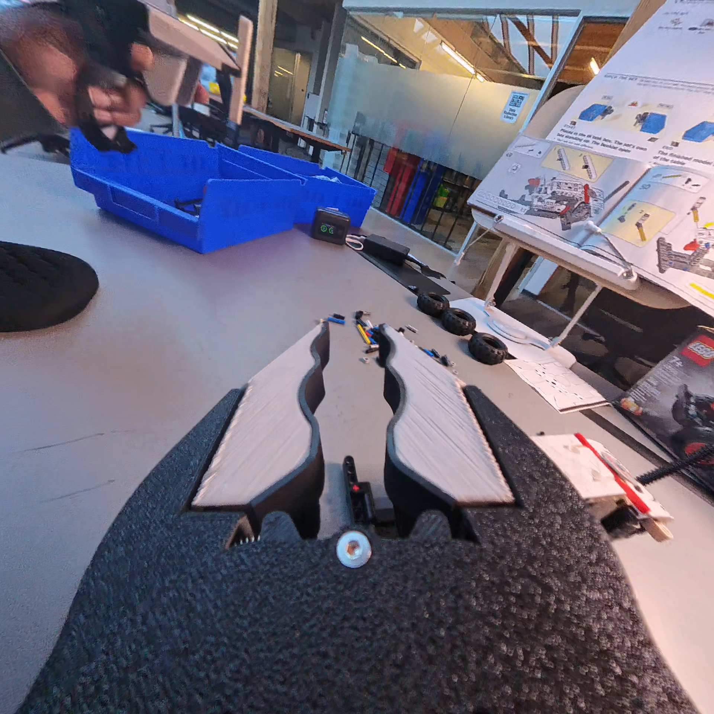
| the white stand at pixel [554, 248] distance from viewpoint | 0.420 meters |
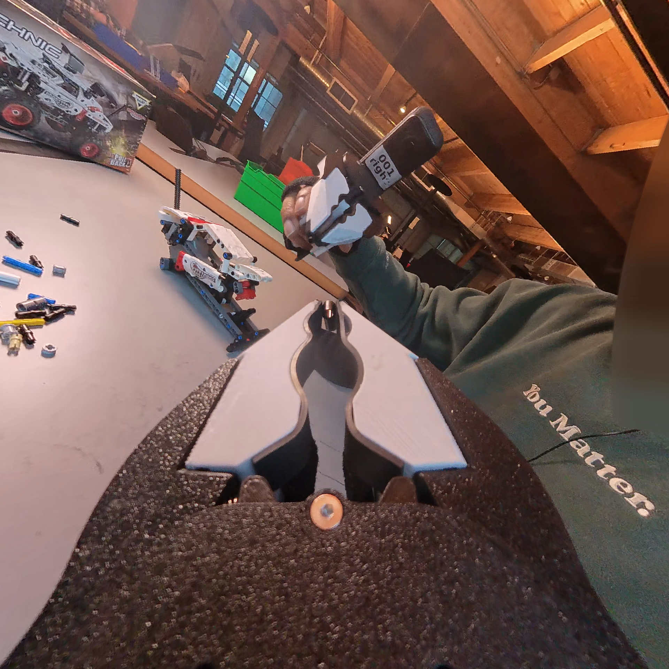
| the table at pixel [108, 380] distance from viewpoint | 0.211 meters |
